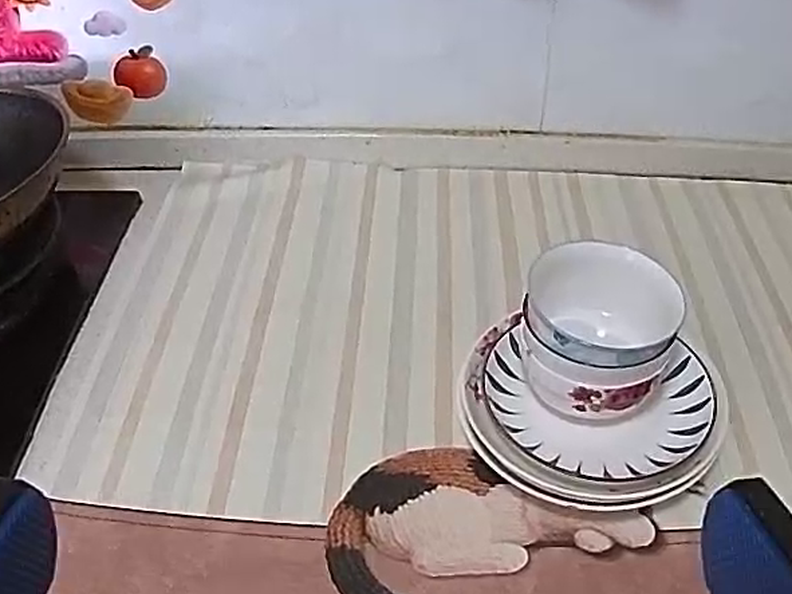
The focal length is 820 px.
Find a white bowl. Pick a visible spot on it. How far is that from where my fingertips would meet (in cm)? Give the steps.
Where the fingertips would meet: at (374, 458), depth ≈ 13.1 cm
White bowl: at (603, 306), depth ≈ 59.9 cm
Ahead = object depth - fingertip depth = 59.9 - 13.1 = 46.8 cm
Right of the fingertips ≈ 17.1 cm
Down from the fingertips ≈ 1.1 cm
Total distance = √(ahead² + right² + down²) = √(46.8² + 17.1² + 1.1²) = 49.8 cm
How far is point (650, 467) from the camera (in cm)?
55.0
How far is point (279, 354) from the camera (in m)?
0.68
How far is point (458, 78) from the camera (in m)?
0.87
